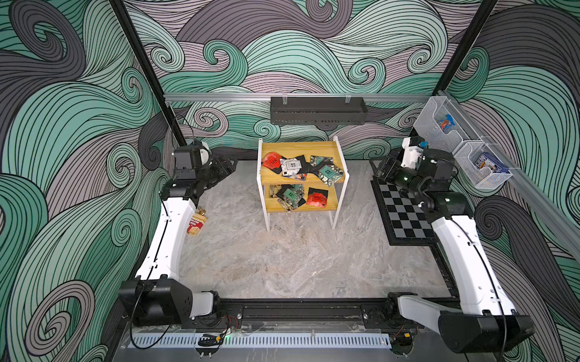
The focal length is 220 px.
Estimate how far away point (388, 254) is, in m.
0.897
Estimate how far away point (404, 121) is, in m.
1.091
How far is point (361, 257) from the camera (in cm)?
88.6
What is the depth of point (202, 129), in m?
1.129
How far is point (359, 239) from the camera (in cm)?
93.5
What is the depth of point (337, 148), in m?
0.781
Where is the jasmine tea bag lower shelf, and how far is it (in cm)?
(291, 197), 86.3 cm
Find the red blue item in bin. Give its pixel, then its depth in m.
(445, 124), 0.855 m
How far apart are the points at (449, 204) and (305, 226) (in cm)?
59.4
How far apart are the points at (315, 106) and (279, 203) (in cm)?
46.0
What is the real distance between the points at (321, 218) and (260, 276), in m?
0.368
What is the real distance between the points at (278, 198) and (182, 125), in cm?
65.0
